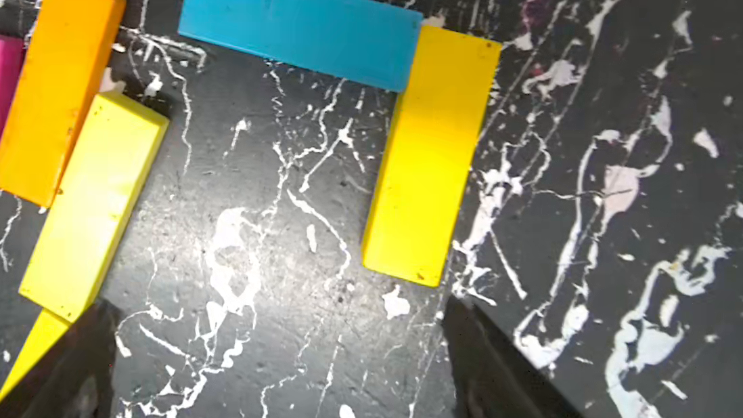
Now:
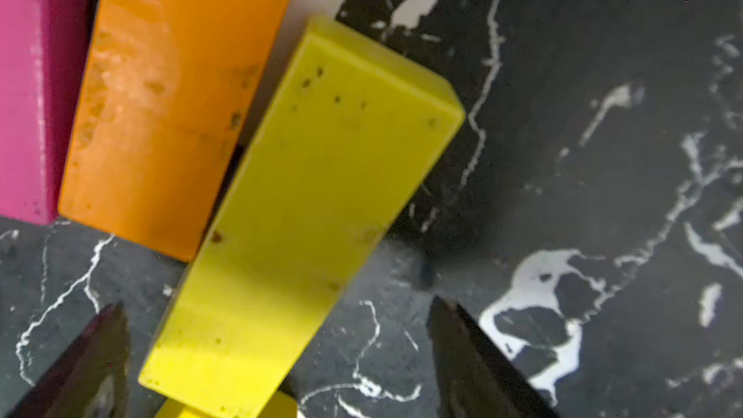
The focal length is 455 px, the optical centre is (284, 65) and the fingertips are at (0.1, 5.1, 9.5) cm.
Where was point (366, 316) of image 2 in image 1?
[149, 260]
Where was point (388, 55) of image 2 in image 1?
[134, 105]
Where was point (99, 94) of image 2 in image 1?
[14, 123]
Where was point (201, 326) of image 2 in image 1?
[51, 247]
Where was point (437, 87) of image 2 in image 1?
[151, 116]
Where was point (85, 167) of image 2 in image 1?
[4, 157]
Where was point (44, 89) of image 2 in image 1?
out of view
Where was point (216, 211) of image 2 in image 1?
[61, 178]
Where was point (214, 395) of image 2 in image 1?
[57, 297]
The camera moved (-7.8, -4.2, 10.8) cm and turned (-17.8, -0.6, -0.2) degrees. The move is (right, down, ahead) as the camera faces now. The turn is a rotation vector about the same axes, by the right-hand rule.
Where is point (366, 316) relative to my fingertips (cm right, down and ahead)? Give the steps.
Match in image 1: (149, 260)
Lens distortion: small
Without the rotation = (149, 260) rotated by (17.8, 0.6, 0.2) degrees = (164, 107)
Shift in y = 107 - 316 = -209 px
Pixels from centre = 107 - 65 = 42 px
Depth = (focal length * move down - pixels from centre * move ahead) / shift = (455 * (-4.2) - 42 * 10.8) / (-209) = (-1911 - 453.6) / (-209) = -2364.6 / (-209) = 11.3 cm
Right of the camera: about 2.0 cm
Down from the camera: about 5.8 cm
Offset = (right, down, depth) - fingertips = (2.0, 5.8, 11.3) - (0.1, 5.1, 9.5) = (1.9, 0.7, 1.8) cm
Would closing now pinch that exact spot? maybe
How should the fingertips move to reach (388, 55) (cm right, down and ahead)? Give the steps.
Match in image 1: (134, 105)
Lens distortion: small
Without the rotation = (134, 105) rotated by (17.8, 0.6, 0.2) degrees = (136, -39)
Shift in x = 136 - 388 = -252 px
Pixels from centre = 136 - 284 = -148 px
Depth = (focal length * move right - pixels from centre * move ahead) / shift = (455 * (-7.8) - (-148) * 10.8) / (-252) = (-3549 - (-1598.4)) / (-252) = -1950.6 / (-252) = 7.7 cm
Right of the camera = (x - centre x) * depth / focal length = (388 - 284) * 7.7 / 455 = 1.8 cm
Down from the camera = (y - centre y) * depth / focal length = (55 - 65) * 7.7 / 455 = -0.2 cm
Offset = (right, down, depth) - fingertips = (1.8, -0.2, 7.7) - (0.1, 5.1, 9.5) = (1.7, -5.3, -1.8) cm
Would closing now pinch that exact spot? no
